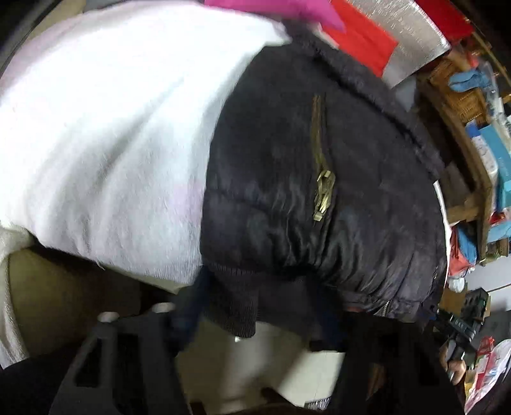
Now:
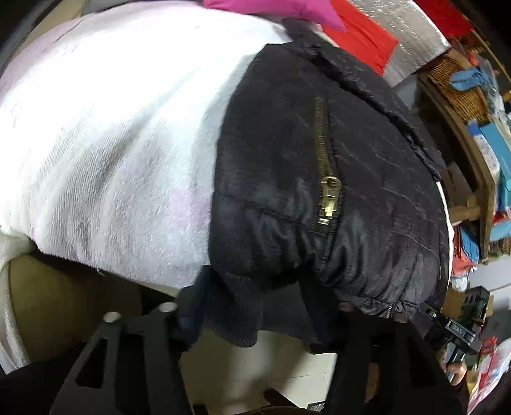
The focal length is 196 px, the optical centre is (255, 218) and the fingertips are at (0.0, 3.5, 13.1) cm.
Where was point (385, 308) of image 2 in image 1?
[381, 304]
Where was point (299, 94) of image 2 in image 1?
[296, 93]
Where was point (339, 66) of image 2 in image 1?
[337, 66]
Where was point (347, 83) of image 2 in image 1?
[345, 83]
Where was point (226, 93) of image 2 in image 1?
[224, 91]
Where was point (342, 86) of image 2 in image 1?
[340, 86]
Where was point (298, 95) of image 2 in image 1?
[295, 94]
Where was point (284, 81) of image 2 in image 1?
[281, 80]
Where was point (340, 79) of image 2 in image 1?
[338, 79]
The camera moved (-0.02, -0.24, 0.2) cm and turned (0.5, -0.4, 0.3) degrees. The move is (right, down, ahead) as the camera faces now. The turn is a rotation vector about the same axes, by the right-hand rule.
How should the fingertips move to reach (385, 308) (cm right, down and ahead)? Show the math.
Match in image 1: (381, 304)
Lens distortion: too large to triangulate
Estimated depth ≈ 14.0 cm
Right of the camera ≈ 12.2 cm
Down from the camera ≈ 8.5 cm
Offset = (right, down, depth) - fingertips = (12.2, 8.5, 14.0) - (0.0, 3.5, 13.1) = (12.2, 5.0, 0.9) cm
Between the fingers? no
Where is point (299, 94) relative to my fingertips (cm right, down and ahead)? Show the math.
Match in image 1: (296, 93)
Lens distortion: too large to triangulate
Estimated depth ≈ 14.1 cm
Right of the camera ≈ 3.7 cm
Down from the camera ≈ -10.7 cm
Offset = (right, down, depth) - fingertips = (3.7, -10.7, 14.1) - (0.0, 3.5, 13.1) = (3.7, -14.2, 1.0) cm
Between the fingers? no
